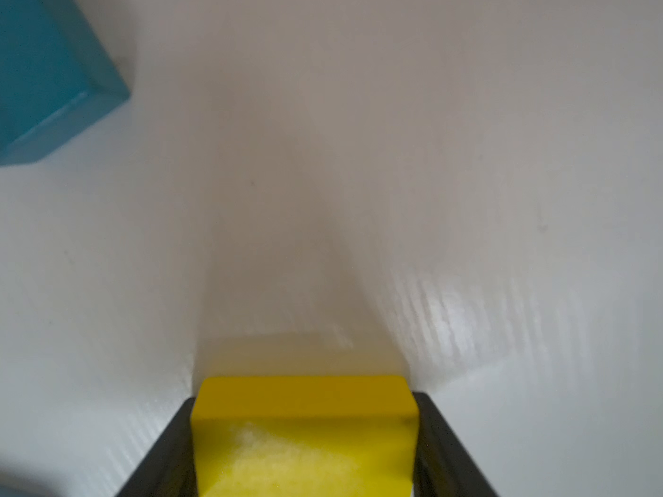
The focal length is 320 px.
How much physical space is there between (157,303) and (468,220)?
9.0cm

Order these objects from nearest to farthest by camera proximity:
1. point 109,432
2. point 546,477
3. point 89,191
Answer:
point 89,191 < point 109,432 < point 546,477

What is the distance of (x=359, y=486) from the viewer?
0.089 metres

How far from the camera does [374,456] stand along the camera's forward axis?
8.7cm

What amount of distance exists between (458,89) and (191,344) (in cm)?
9.7

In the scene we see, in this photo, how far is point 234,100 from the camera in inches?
2.93

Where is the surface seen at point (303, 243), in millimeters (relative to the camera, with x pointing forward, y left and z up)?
(88, 8, 2)

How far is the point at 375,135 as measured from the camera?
0.268 feet

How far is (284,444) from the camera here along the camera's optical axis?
0.083 metres

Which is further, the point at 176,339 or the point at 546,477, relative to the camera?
the point at 546,477

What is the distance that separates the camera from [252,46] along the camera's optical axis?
0.236 ft

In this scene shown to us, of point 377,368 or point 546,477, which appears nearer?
point 377,368

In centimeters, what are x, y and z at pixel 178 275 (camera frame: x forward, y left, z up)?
(8.5, 4.3, -0.7)

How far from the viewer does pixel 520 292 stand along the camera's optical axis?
10.0cm

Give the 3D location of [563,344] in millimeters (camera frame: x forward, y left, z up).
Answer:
(107, -71, -28)

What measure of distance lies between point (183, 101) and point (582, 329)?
129 mm

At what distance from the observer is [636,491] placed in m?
0.129

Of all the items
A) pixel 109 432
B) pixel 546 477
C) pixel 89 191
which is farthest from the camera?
pixel 546 477

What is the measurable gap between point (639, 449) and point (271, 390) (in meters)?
0.129

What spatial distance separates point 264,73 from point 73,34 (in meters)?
0.039

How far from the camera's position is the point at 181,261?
84 mm

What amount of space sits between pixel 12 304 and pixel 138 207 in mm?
45

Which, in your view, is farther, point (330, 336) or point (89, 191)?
point (330, 336)
